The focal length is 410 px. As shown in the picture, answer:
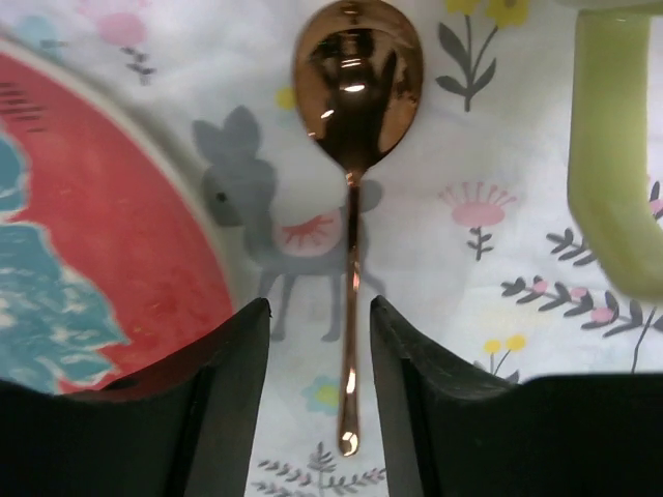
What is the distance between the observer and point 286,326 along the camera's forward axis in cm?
18.3

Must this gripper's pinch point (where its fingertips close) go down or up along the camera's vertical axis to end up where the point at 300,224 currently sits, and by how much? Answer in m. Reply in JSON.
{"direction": "up", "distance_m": 0.030}

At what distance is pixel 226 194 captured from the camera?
0.515ft

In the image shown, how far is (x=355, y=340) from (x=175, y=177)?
100 mm

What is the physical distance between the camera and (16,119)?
5.71 inches

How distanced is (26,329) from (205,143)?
14.7cm

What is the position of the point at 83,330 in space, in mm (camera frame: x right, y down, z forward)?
(-123, 39, 199)

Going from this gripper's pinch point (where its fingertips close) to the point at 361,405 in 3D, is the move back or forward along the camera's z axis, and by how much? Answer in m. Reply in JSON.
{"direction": "forward", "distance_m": 0.051}

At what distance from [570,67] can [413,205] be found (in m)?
0.062

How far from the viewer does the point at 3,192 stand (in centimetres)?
16.6

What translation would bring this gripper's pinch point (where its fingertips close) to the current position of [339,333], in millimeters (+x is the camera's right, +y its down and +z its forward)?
(8, 17, 32)

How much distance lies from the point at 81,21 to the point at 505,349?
199mm

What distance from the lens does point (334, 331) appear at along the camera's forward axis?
0.592ft

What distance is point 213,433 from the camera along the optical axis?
7.6cm

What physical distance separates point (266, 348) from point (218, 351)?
0.035 meters

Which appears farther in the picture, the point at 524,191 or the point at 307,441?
the point at 307,441

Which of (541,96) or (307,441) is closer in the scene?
(541,96)

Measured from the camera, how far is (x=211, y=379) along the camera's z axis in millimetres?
78

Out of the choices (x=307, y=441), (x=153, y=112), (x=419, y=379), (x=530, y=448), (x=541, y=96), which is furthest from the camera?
(x=307, y=441)

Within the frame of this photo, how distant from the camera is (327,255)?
0.163 m

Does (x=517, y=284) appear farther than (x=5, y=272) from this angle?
No

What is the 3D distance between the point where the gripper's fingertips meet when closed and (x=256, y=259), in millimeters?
37

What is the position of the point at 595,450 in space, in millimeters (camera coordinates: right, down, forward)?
(19, 15, 29)

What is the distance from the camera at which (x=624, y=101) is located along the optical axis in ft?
0.388

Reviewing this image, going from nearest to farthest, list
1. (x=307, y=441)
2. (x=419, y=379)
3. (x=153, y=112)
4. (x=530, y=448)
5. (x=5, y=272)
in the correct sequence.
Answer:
(x=530, y=448), (x=419, y=379), (x=153, y=112), (x=5, y=272), (x=307, y=441)

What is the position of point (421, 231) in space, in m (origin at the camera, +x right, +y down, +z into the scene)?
(0.032, -0.007, 0.152)

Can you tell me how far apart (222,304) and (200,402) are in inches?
3.63
